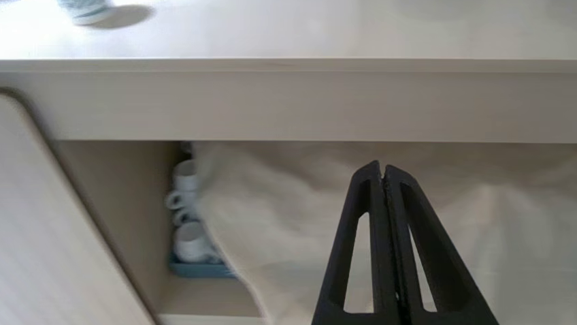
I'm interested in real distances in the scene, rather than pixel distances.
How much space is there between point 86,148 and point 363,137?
0.379 m

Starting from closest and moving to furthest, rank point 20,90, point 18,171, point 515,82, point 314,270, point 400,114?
point 515,82 < point 400,114 < point 20,90 < point 18,171 < point 314,270

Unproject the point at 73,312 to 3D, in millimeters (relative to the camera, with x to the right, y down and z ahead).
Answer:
(-377, 266, 814)

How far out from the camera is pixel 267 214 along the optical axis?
2.530 feet

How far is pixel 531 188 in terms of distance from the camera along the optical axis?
0.671m

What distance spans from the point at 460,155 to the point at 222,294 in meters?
0.501

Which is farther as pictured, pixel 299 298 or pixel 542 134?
pixel 299 298

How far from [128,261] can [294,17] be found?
0.462m

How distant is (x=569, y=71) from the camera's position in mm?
407

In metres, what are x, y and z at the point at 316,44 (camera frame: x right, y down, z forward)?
(0.031, -0.121, 0.468)

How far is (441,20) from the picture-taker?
0.494 meters

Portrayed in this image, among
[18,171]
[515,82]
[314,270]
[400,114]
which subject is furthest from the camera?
[314,270]

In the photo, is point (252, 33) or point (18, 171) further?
point (18, 171)

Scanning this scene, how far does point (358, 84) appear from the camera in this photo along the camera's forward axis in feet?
1.494

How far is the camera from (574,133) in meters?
0.452

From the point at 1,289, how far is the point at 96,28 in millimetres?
510

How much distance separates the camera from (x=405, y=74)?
44.0 centimetres

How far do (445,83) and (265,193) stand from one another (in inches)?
16.27

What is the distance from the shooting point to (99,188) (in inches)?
26.16

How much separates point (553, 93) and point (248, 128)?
0.328 meters

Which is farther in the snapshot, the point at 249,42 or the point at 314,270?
the point at 314,270

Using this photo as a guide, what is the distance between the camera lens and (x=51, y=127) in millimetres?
562

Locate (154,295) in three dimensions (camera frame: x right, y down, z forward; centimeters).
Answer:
(-23.6, 23.7, 80.5)
